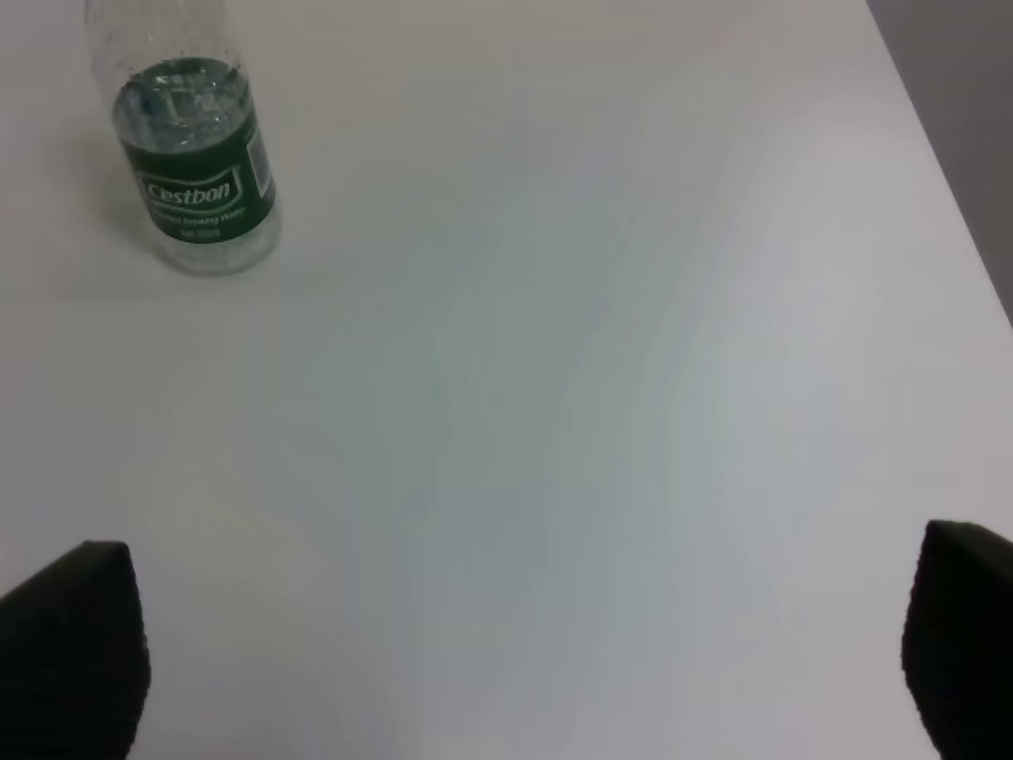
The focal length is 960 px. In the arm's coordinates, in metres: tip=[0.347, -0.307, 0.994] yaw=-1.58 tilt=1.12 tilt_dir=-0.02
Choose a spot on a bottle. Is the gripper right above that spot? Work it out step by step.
Bottle: pixel (192, 151)
Spot straight below the gripper: below the image
Error right in the image ≈ -0.115 m
Error up in the image ≈ 0.263 m
Image right, in the arm's axes = (cos(yaw), sin(yaw)) = (cos(-1.58), sin(-1.58)) = (-0.009, -1.000)
Image up, in the arm's axes = (-sin(yaw), cos(yaw)) = (1.000, -0.009)
Move = error right × image right + error up × image up = -0.115 × (-0.009, -1.000) + 0.263 × (1.000, -0.009) = (0.264, 0.113) m
New position = tip + move = (0.347, -0.307) + (0.264, 0.113) = (0.611, -0.194) m
Length of the move = √(0.264² + 0.113²) = 0.287 m
Lined up (within 0.02 m)? 0.287 ≥ 0.02, so no
